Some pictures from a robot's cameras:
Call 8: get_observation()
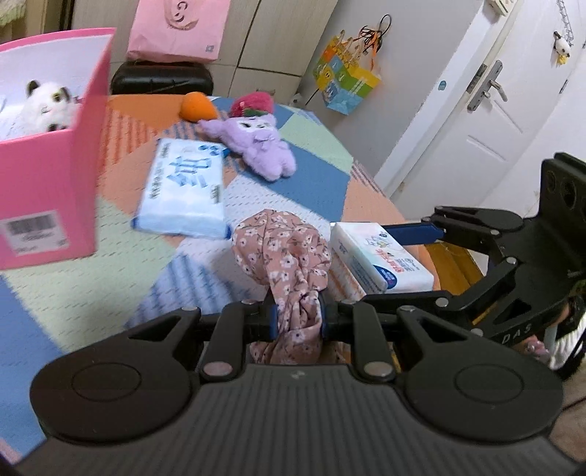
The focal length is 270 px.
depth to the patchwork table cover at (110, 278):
0.16 metres
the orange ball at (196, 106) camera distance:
0.32 metres
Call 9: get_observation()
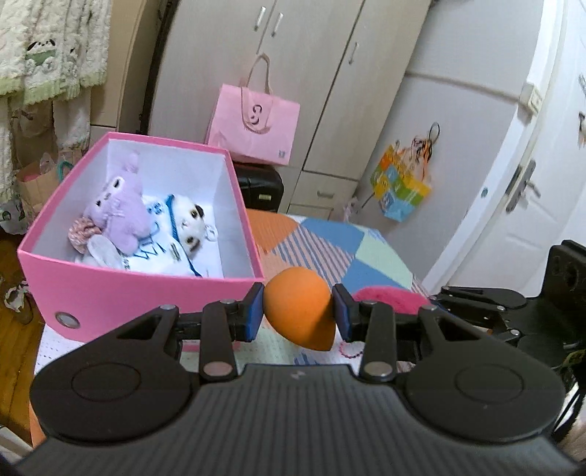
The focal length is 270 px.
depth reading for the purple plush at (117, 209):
0.24 metres
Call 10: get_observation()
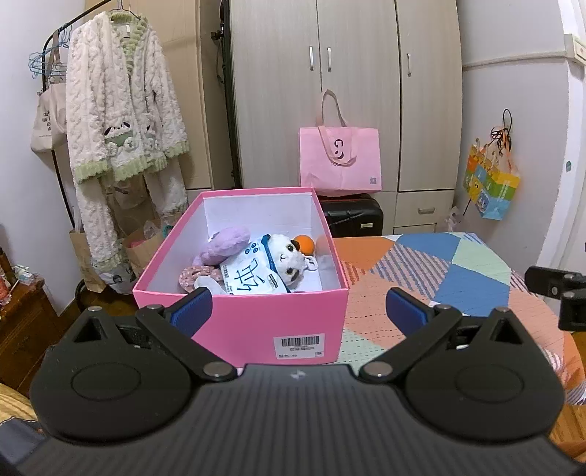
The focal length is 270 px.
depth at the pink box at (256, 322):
0.24 metres
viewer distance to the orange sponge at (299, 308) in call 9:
0.13 metres
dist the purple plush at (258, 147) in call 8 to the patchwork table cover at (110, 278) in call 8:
0.21 metres
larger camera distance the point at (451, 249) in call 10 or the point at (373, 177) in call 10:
The point at (373, 177) in call 10
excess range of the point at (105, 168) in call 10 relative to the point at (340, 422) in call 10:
0.64 metres
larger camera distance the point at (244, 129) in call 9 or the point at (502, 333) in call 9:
The point at (244, 129) in call 9
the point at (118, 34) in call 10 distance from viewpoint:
0.64 metres
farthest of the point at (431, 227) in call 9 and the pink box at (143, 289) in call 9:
The point at (431, 227) in call 9
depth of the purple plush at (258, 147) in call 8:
0.30 metres
